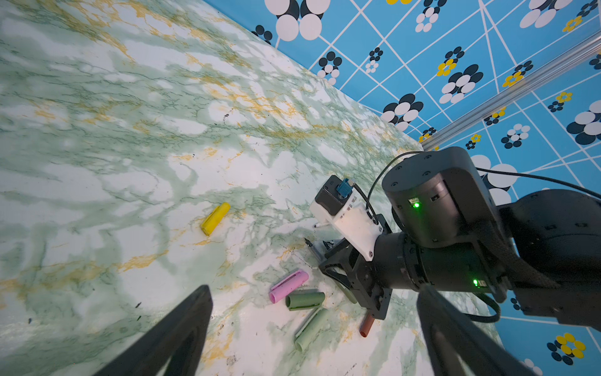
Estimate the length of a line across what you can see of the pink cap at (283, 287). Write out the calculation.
True size ≈ 5.6 cm
Edges: (269, 298), (306, 272)
Apparent size = √((306 - 269)² + (298 - 272)²) = 45 px
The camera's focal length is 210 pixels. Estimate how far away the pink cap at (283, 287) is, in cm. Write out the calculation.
Distance from the camera = focal length · true size / apparent size = 210 · 5.6 / 45 = 26.1 cm
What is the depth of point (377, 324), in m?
0.34
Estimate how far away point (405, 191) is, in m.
0.17
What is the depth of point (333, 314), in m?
0.30
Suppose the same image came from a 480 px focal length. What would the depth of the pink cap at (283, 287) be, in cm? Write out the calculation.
Distance from the camera = focal length · true size / apparent size = 480 · 5.6 / 45 = 59.7 cm
